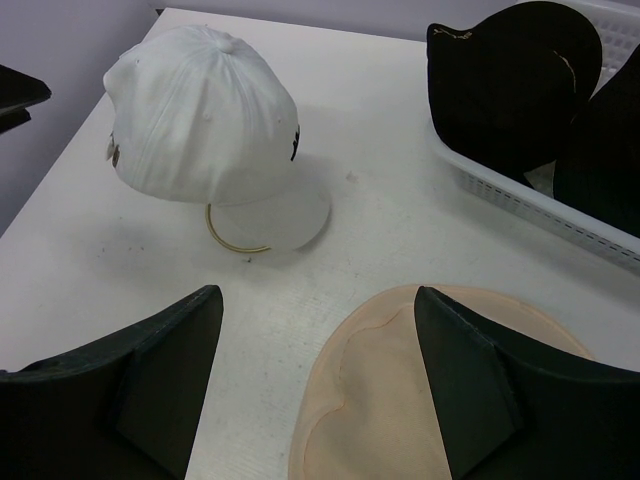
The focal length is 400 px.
Relative to the camera, pixel (344, 102) is deeper than pixel (138, 315) by 8 cm.
Seen from the camera, pixel (43, 132) lies further off than pixel (115, 398) by about 59 cm.
Pixel (100, 48) is at a depth of 71 cm.
Pixel (171, 207) lies at roughly 56 cm from the camera.
Relative to the camera, pixel (578, 177) sits at a depth of 39 cm.
Pixel (115, 398) and pixel (578, 177) are 44 cm apart.
